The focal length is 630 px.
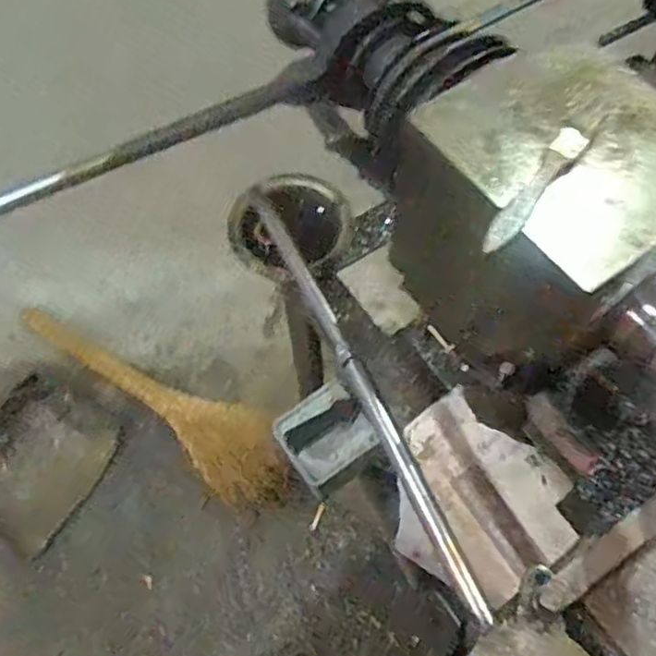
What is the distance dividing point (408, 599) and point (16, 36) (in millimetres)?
1110

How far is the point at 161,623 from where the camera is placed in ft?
4.122

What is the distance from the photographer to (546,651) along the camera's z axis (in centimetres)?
39.9

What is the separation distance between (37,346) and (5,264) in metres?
0.258

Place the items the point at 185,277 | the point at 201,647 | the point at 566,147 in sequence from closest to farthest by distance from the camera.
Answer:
the point at 566,147
the point at 201,647
the point at 185,277

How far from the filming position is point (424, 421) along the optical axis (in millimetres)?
640

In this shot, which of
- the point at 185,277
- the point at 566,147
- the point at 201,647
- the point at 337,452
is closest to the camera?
the point at 566,147

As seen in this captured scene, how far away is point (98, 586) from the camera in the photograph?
1.273 metres

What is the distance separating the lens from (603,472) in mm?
478

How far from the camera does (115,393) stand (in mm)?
1453

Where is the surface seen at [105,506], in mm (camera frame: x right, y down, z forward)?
(-472, 380, 1352)

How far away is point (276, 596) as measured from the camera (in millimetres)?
1279

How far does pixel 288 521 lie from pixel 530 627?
955 mm

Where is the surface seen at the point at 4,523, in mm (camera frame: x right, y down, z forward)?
(-671, 405, 1324)

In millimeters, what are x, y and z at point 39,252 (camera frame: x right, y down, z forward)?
(-684, -179, 1508)

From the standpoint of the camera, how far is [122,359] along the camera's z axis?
150.0 centimetres

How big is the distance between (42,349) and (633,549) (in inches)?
61.20

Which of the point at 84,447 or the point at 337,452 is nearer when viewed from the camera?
the point at 337,452

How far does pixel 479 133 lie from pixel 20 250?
4.363 feet

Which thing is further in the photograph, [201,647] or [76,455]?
[76,455]

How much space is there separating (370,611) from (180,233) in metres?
1.004

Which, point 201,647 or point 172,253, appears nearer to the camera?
point 201,647

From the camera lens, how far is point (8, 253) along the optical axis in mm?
1455
